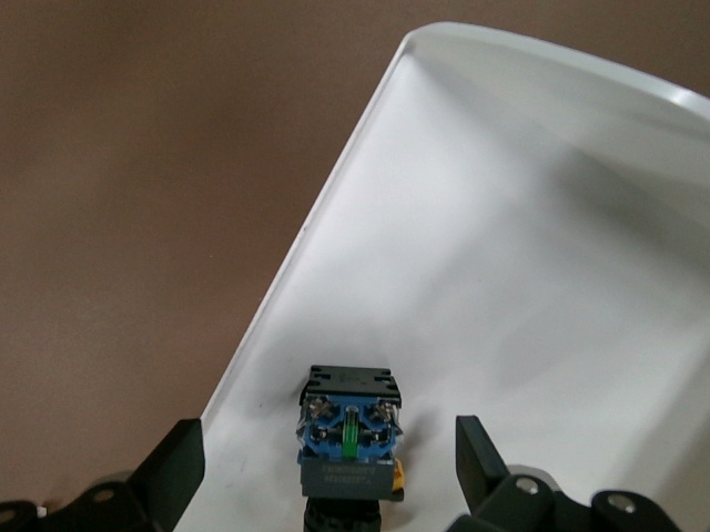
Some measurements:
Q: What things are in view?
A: A white tray, a small black and blue electrical part, black gripper fingers and a brown surface
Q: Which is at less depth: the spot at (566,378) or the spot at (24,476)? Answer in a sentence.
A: The spot at (566,378) and the spot at (24,476) differ in depth, and the closer of them is the spot at (566,378).
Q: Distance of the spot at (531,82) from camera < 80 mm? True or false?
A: False
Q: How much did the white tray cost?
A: Can't tell from the photo
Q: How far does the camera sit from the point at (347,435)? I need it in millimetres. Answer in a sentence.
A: From the lens, the point at (347,435) is about 146 mm away.
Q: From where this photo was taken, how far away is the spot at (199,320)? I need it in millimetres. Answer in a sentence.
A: Relative to the camera, the spot at (199,320) sits at a depth of 385 mm.
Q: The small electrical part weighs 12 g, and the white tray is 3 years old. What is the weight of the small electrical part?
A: 12 g
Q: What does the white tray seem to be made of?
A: It seems to be made of smooth, slightly shiny plastic.
